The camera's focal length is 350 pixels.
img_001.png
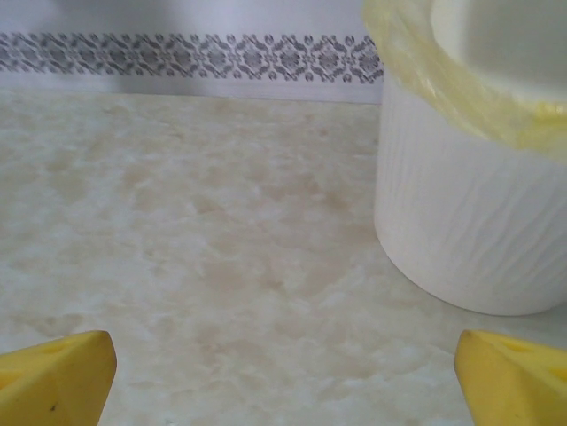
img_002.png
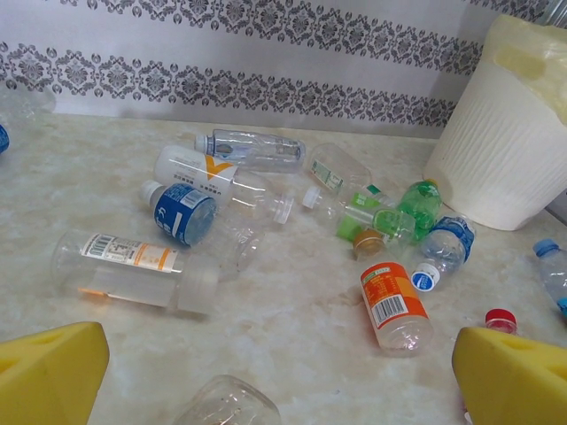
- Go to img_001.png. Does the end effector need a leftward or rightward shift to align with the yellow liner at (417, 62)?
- I'd say right.
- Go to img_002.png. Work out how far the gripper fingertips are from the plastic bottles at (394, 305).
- About 11.9in straight-line.
